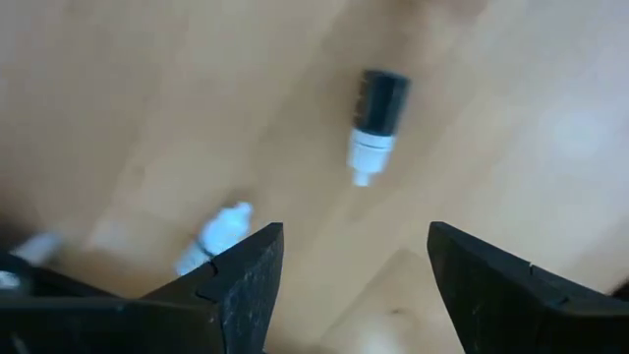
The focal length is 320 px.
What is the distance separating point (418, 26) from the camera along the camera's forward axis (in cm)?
13.1

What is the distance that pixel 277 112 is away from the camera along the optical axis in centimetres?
14.0

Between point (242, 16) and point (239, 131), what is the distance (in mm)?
47

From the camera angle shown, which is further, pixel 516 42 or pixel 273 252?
pixel 516 42

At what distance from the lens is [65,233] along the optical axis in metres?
0.154

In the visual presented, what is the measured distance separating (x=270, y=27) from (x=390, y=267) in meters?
0.138

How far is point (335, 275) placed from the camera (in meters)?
0.181

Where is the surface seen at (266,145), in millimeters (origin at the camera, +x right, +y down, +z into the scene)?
(-23, -16, 146)

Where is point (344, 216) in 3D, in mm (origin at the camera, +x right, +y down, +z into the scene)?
(14, 19, 165)

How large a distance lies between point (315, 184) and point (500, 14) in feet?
0.355

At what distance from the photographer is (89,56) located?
12.5 centimetres

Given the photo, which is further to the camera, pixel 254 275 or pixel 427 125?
pixel 427 125

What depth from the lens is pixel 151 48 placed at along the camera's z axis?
0.126 m

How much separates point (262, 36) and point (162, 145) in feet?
0.213

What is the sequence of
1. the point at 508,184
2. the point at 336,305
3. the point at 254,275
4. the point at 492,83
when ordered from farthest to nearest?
the point at 336,305, the point at 508,184, the point at 492,83, the point at 254,275

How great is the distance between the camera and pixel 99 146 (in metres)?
0.139

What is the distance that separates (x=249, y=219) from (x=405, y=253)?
8.8cm

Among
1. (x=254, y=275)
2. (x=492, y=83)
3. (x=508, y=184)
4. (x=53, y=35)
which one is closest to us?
(x=254, y=275)

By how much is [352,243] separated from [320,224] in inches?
0.85

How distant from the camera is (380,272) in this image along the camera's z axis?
0.183 m

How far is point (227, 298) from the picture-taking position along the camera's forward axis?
6.2cm

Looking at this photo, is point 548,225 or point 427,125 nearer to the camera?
point 427,125

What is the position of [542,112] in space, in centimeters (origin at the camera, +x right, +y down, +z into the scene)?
(10.8, -3.3, 15.1)
